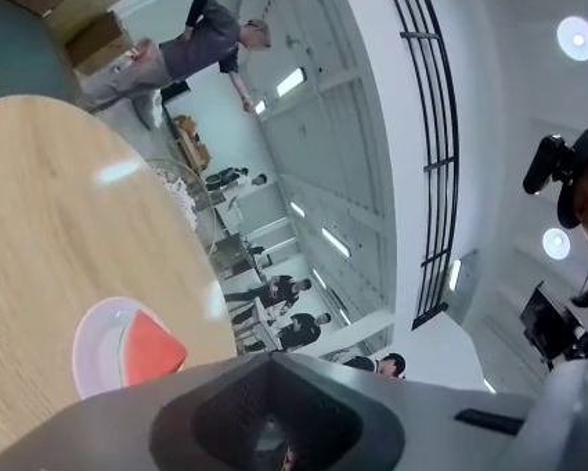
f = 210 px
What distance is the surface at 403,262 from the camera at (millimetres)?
Approximately 2547 mm.
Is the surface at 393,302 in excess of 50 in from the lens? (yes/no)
Yes.
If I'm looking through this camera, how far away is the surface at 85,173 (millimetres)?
Approximately 189 mm.
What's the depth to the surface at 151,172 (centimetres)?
Approximately 40.8 cm.
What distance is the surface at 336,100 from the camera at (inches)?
Approximately 100.0 in.
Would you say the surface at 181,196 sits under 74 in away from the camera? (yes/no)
Yes.
